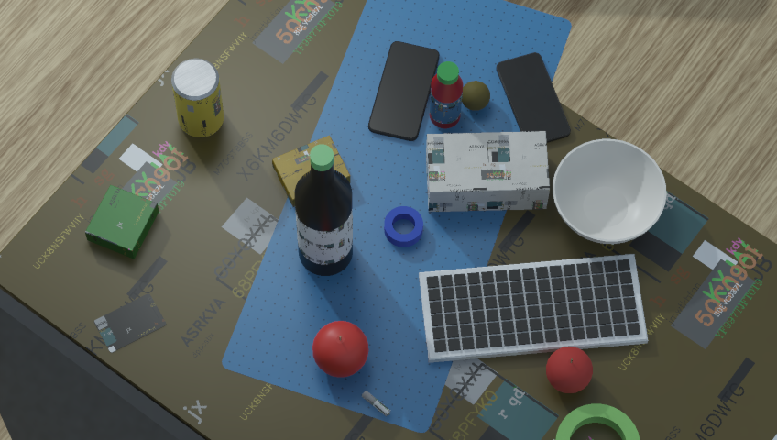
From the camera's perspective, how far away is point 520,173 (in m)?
2.995

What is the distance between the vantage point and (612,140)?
9.925ft

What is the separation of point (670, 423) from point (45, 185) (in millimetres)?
1441

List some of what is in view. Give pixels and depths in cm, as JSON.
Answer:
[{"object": "can", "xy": [198, 97], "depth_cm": 297.9}]

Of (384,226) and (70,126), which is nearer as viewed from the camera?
(384,226)

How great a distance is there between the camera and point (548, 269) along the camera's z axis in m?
2.992

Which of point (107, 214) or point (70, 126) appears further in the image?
point (70, 126)

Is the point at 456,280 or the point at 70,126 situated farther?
the point at 70,126

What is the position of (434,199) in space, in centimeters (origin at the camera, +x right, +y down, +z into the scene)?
(6.4, -2.9, 300.4)

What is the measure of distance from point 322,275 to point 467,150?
0.874 ft

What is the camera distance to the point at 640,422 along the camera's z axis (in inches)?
114.76

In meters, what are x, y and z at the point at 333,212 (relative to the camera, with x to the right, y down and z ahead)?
(-0.071, -0.010, 2.825)

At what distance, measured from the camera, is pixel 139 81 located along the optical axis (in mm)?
3990

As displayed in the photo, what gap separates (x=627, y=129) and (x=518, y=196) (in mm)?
996

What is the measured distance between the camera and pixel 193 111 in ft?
9.875

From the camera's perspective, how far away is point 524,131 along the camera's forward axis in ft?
10.129

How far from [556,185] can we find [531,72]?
20.4cm

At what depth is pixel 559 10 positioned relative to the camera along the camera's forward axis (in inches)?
159.88
